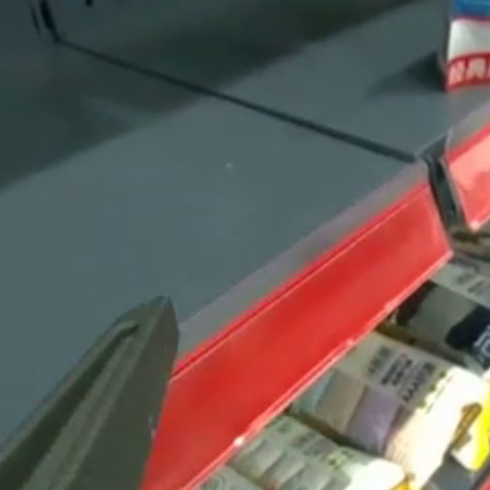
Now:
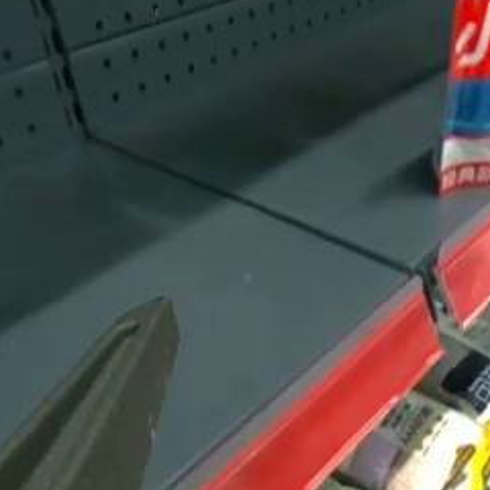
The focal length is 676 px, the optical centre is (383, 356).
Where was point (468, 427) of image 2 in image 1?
[474, 384]
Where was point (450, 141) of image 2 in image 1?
[457, 23]
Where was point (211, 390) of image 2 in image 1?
[180, 272]
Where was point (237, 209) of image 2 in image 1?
[220, 104]
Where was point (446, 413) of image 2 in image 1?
[450, 369]
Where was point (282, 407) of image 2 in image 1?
[264, 290]
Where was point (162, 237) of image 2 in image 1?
[134, 132]
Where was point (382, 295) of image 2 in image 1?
[382, 179]
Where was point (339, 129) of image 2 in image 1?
[335, 36]
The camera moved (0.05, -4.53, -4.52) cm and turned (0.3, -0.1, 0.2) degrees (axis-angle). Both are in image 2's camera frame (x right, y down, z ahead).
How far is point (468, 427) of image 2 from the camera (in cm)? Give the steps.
In image 1: (474, 384)
Lens distortion: small
Without the rotation = (474, 384) rotated by (-0.3, 0.1, -0.2) degrees = (475, 387)
Parallax in y = 387 - 427 = -40 px
Pixels from centre = 387 - 356 = 31 px
Depth = (focal length × move down - pixels from centre × move ahead) / parallax = (676 × (-4.53) - 31 × (-4.52)) / (-40) = (-3062.28 - (-140.12)) / (-40) = -2922.16 / (-40) = 73.1 cm
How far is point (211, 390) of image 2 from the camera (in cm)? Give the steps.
In image 1: (180, 272)
Lens distortion: small
Without the rotation = (180, 272) rotated by (-0.3, 0.1, -0.2) degrees = (181, 276)
Parallax in y = 276 - 390 = -114 px
Pixels from centre = 276 - 356 = -80 px
Depth = (focal length × move down - pixels from centre × move ahead) / parallax = (676 × (-4.53) - (-80) × (-4.52)) / (-114) = (-3062.28 - 361.6) / (-114) = -3423.88 / (-114) = 30.0 cm
